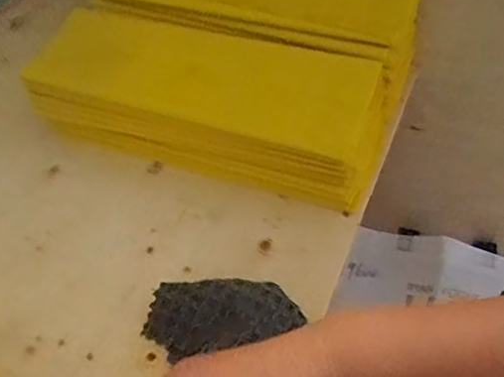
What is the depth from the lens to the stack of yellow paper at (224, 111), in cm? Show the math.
Edges: (40, 52), (382, 144)
Physical size parallel to the image plane ≈ 38.5 cm
Size in the image = sqrt((382 - 40)^2 + (144 - 52)^2) = 354 px
Focal length ≈ 580 px
Depth = focal length * physical size / size in the image = 580 * 38.5 / 354 = 63.1 cm
